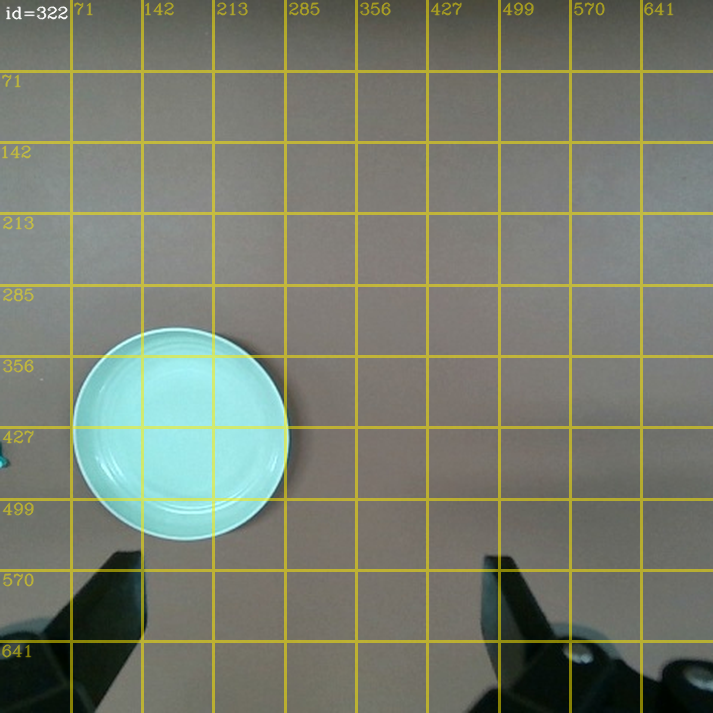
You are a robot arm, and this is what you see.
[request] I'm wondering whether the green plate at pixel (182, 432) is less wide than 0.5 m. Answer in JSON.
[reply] {"answer": true}
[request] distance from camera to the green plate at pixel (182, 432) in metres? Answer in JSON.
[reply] {"answer_m": 0.546}
